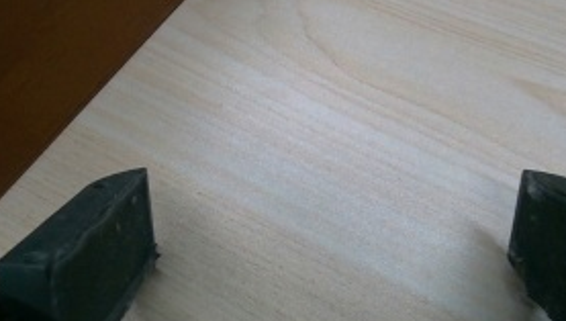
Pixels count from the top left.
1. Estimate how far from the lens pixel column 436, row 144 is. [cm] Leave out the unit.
12
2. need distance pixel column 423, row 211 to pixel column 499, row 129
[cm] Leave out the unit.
3
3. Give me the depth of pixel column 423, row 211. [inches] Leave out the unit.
4
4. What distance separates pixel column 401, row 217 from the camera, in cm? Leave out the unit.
11
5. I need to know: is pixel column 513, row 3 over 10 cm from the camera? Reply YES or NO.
YES
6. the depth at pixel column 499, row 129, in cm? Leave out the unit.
12
